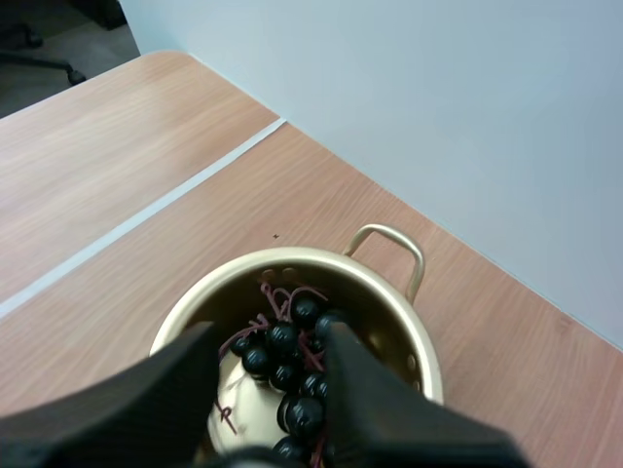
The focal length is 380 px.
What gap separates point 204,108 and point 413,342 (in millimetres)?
347

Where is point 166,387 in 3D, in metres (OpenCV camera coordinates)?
(-0.032, 0.032, 0.081)

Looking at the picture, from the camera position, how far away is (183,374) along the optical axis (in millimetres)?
89

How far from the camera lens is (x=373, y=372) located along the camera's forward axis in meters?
0.08

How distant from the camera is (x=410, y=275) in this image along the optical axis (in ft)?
1.06

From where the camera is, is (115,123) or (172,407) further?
(115,123)

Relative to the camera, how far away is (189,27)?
44.5 cm

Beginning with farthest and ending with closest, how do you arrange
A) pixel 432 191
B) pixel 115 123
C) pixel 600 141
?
pixel 115 123
pixel 432 191
pixel 600 141

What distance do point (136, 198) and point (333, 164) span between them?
0.638 ft

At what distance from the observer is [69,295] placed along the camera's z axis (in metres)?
0.30

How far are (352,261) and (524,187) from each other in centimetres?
13.5

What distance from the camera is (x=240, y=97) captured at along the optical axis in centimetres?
44.0

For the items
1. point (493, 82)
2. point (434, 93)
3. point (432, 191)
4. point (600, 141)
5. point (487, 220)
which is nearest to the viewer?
point (600, 141)

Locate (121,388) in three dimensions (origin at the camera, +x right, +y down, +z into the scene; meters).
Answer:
(-0.037, 0.029, 0.072)

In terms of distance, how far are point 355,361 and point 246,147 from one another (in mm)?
344

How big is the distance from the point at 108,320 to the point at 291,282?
0.494ft

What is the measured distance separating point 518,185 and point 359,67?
5.99 inches

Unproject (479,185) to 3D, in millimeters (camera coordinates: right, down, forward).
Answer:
(129, -40, 292)

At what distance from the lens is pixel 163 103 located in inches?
16.97

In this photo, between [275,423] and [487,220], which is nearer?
[275,423]

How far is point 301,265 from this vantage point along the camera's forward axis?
0.813 ft

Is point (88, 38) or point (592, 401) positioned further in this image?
point (88, 38)

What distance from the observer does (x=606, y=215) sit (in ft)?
0.78
